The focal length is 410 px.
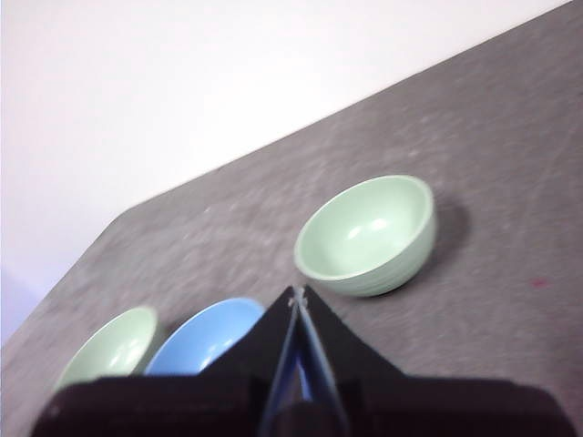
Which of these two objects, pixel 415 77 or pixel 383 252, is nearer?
pixel 383 252

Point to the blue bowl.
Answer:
[214,332]

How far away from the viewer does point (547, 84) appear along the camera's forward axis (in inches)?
18.79

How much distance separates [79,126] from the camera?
0.95m

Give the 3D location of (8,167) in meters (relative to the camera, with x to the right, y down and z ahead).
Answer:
(-0.753, -0.128, 1.069)

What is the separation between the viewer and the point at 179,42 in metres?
0.78

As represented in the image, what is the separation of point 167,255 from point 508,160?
548 mm

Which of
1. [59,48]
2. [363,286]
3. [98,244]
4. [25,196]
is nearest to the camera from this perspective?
[363,286]

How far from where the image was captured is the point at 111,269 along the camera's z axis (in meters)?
0.82

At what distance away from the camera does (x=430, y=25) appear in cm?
66.5

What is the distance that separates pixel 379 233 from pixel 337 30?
43.0 cm

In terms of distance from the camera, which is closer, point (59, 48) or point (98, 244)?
point (59, 48)

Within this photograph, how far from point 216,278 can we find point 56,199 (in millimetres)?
791

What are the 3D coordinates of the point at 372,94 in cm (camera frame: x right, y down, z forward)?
(13.5, -22.8, 76.0)

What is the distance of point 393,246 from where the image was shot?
40.6 centimetres

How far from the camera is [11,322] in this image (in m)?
1.23

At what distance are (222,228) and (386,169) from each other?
289 millimetres

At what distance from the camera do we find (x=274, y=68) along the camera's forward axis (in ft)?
2.52
